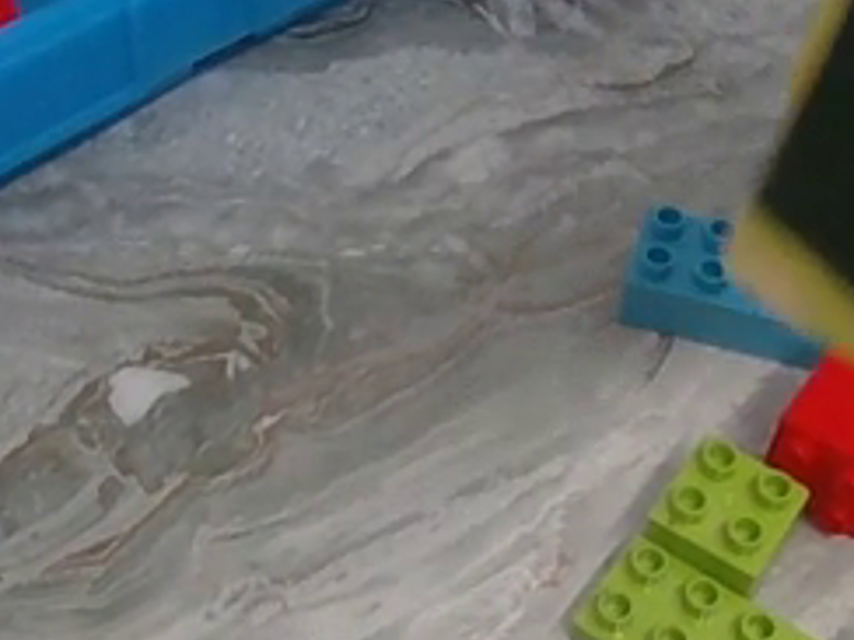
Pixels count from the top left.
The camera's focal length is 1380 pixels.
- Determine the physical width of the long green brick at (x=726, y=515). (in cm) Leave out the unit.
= 3.1
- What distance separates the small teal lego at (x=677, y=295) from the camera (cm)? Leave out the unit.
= 39.2
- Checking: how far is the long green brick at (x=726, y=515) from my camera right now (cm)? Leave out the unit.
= 35.2
